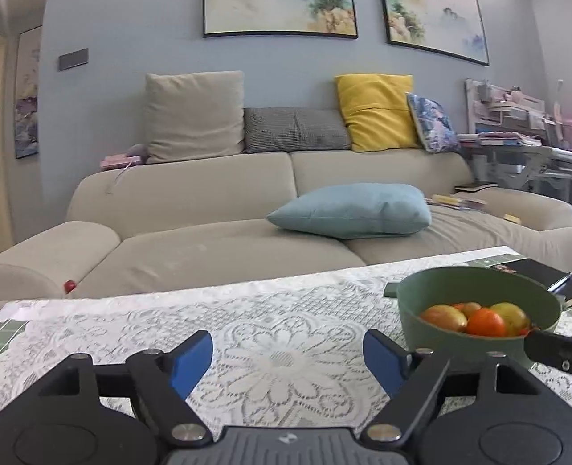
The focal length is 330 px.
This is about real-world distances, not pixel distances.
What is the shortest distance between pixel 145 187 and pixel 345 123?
3.156 ft

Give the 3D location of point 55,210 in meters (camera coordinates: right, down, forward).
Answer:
(-1.152, -0.133, 1.379)

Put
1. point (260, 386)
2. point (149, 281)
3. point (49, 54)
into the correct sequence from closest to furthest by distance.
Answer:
point (260, 386)
point (149, 281)
point (49, 54)

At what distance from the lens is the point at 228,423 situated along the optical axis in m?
0.272

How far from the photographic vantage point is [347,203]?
907 millimetres

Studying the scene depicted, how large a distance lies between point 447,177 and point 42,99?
2.135 m

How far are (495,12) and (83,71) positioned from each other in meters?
2.668

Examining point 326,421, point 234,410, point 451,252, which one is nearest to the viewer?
point 326,421

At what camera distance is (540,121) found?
1.539 meters

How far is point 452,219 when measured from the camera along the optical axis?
101.5 cm

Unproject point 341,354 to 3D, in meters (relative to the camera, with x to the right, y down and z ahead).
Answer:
(0.067, 0.146, 0.379)

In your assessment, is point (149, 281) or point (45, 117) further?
point (45, 117)

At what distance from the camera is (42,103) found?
1275mm

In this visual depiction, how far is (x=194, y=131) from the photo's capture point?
1375 millimetres

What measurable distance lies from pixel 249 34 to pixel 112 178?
37.34 inches

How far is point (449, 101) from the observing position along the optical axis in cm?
171.9

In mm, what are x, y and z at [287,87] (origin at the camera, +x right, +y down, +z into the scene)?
(5, -713, 1530)

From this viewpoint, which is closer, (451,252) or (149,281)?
(149,281)

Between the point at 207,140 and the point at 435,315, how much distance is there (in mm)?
1270

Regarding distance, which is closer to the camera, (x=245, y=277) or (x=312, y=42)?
(x=245, y=277)

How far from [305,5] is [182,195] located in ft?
3.823

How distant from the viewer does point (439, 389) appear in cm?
7.4

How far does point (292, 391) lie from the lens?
0.316m
